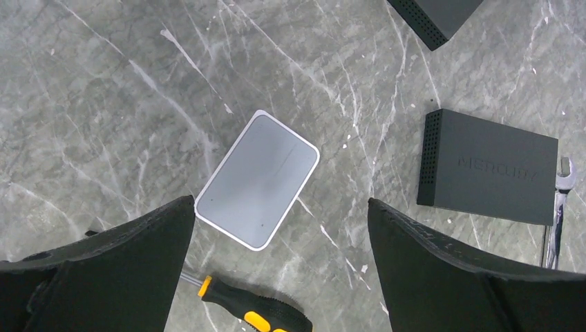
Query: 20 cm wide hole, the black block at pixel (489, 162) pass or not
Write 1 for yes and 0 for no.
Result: 1
